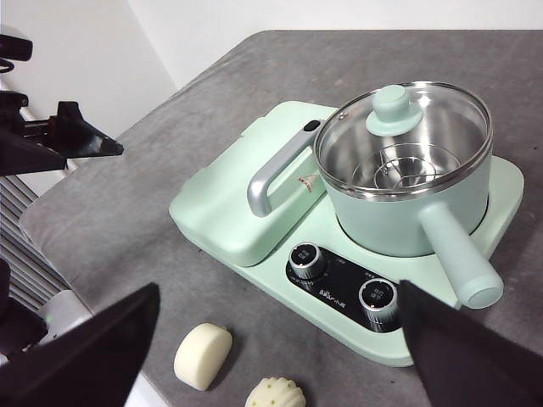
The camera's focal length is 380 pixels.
The distance separating the steel pot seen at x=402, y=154 from the fingertips is 278 millimetres.
